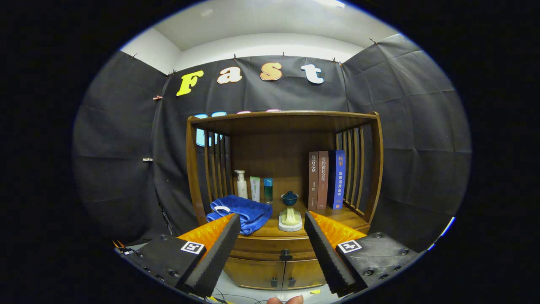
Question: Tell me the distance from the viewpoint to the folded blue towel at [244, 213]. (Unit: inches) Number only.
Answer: 15.0

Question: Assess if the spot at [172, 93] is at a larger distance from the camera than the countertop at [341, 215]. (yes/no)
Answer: Yes.

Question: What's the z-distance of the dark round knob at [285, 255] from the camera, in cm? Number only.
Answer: 31.7

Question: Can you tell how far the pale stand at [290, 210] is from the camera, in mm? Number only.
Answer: 407

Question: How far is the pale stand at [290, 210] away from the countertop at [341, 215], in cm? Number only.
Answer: 20.3

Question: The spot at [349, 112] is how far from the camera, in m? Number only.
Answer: 0.311

